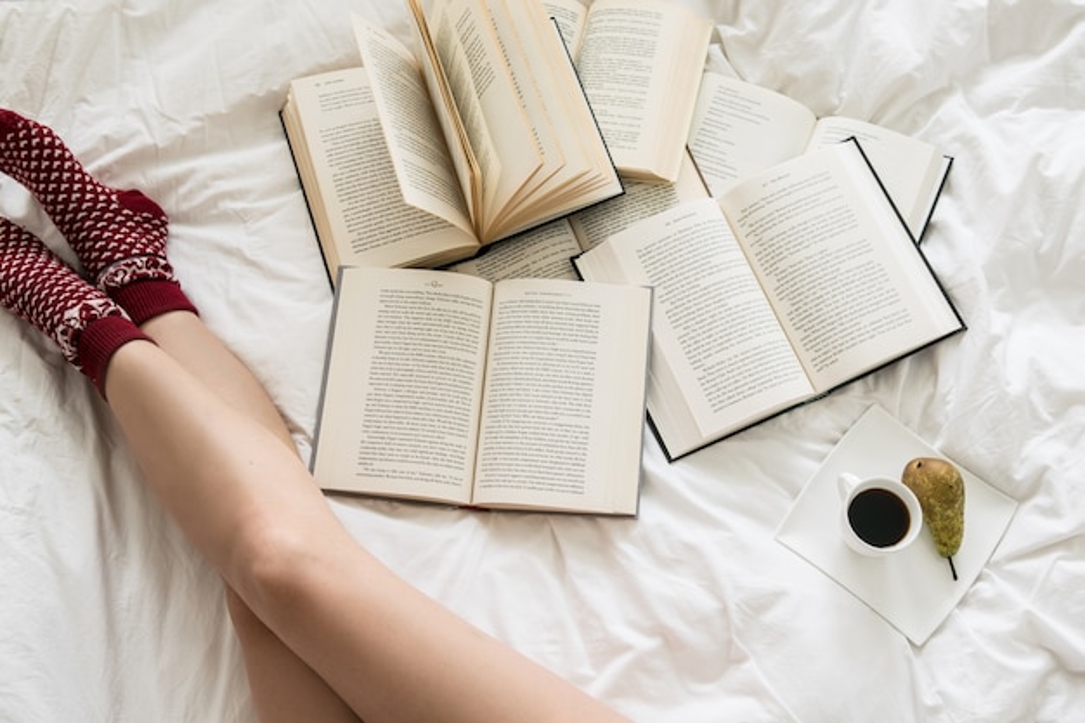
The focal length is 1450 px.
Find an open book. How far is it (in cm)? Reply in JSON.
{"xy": [775, 293], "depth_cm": 138.5}
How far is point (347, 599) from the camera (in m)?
1.172
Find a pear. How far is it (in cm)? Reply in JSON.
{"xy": [938, 501], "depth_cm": 126.1}
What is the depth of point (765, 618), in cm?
126.5
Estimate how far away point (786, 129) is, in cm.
145.8
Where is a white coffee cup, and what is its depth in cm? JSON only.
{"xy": [877, 514], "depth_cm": 125.9}
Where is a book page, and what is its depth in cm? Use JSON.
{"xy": [702, 325], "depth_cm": 137.0}
